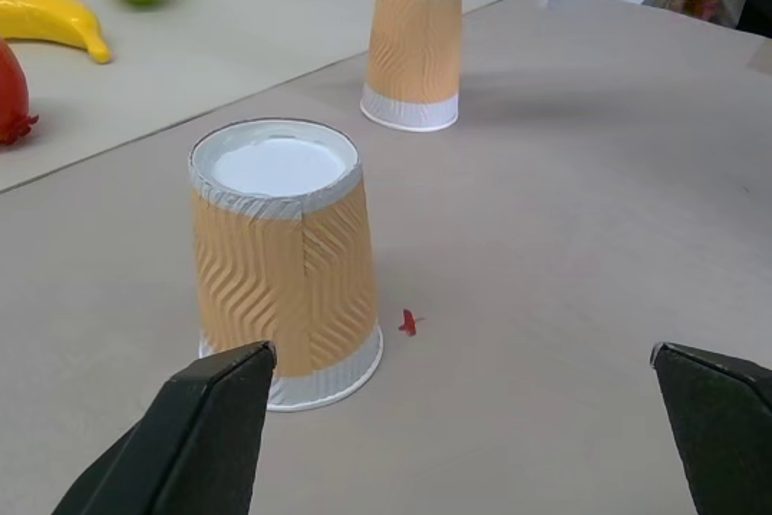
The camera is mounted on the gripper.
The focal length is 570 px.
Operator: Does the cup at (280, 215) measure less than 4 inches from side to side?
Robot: Yep.
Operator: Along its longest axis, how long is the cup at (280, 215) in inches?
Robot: 4.1 inches.
